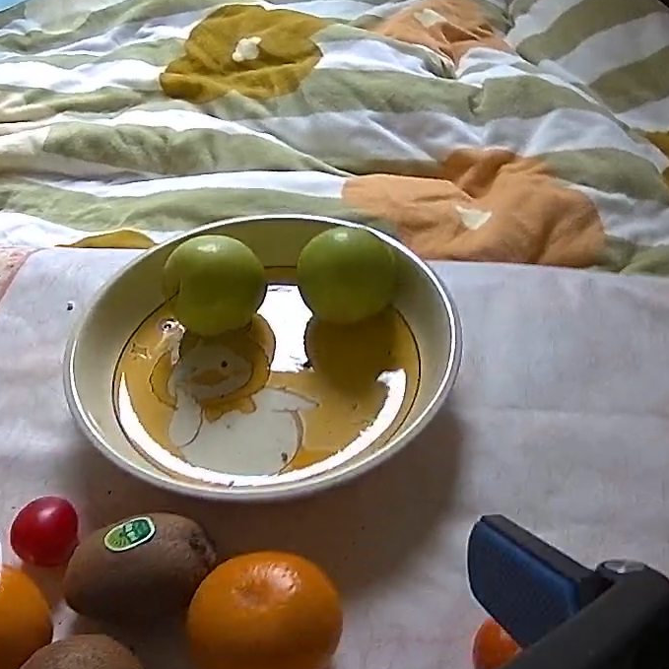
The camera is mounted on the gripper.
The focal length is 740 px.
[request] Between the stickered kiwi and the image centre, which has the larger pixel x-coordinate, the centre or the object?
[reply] the centre
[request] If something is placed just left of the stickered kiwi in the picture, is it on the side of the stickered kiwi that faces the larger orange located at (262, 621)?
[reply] no
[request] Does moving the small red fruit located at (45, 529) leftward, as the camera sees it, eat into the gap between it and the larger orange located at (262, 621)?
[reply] no
